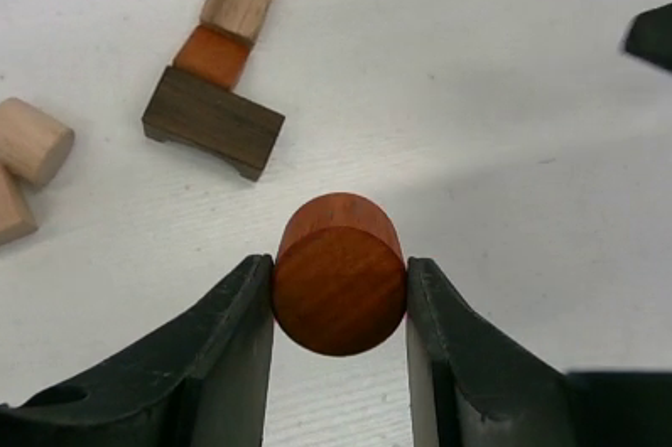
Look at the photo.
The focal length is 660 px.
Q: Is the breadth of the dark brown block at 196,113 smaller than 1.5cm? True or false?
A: False.
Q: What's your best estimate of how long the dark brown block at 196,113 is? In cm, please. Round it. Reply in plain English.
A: Measured end to end, the dark brown block at 196,113 is approximately 6cm.
